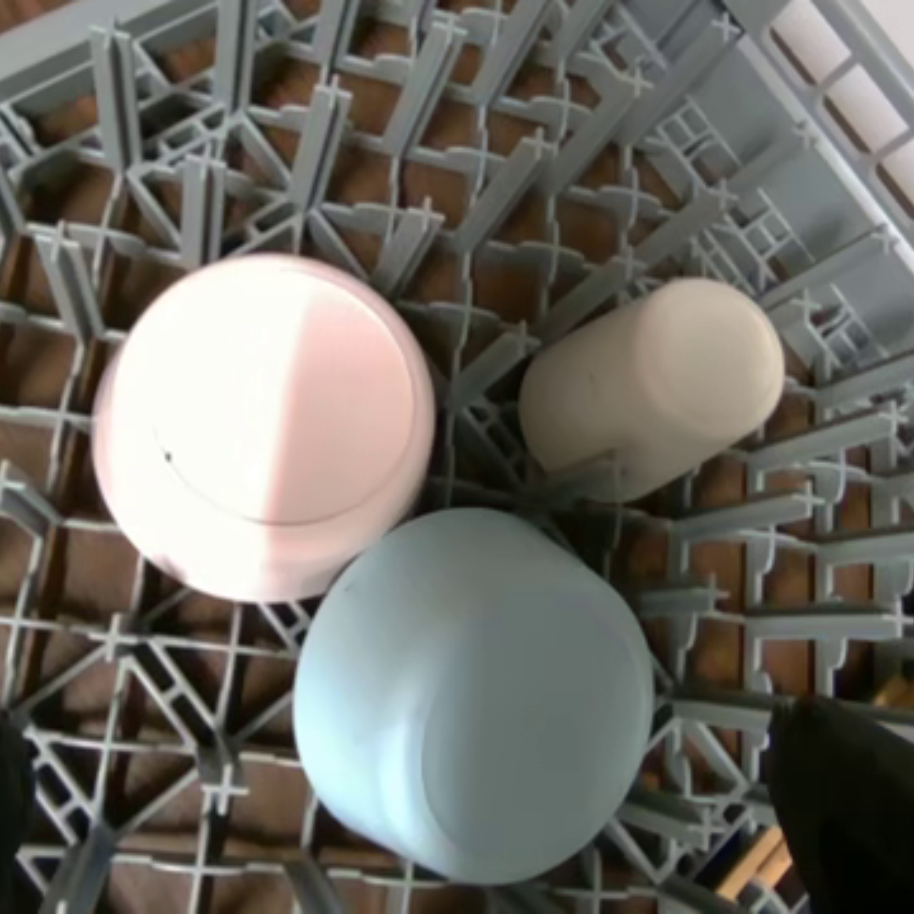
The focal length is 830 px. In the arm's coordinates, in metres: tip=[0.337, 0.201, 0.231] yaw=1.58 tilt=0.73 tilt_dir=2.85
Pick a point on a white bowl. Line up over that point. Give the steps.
White bowl: pixel (260, 425)
Going straight down, the gripper lands at: (227, 681)
Gap right in the image: about -0.001 m
Gap up in the image: about 0.078 m
Image right, in the arm's axes = (cos(yaw), sin(yaw)) = (cos(1.58), sin(1.58)) = (-0.009, 1.000)
Image up, in the arm's axes = (-sin(yaw), cos(yaw)) = (-1.000, -0.009)
Move = gap right * image right + gap up * image up = -0.001 * (-0.009, 1.000) + 0.078 * (-1.000, -0.009) = (-0.078, -0.002) m
New position = tip + move = (0.337, 0.201) + (-0.078, -0.002) = (0.259, 0.199) m
Length of the move = sqrt((-0.078)^2 + (-0.002)^2) = 0.078 m
Already lined up (within 0.02 m)? 0.078 >= 0.02, so no
